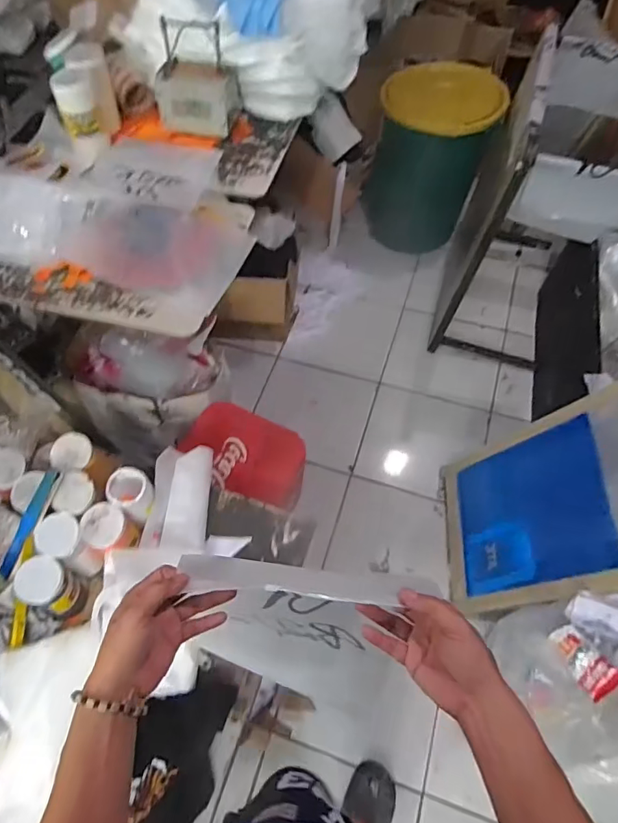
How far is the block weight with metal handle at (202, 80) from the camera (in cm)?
121.4
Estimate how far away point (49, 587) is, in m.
1.046
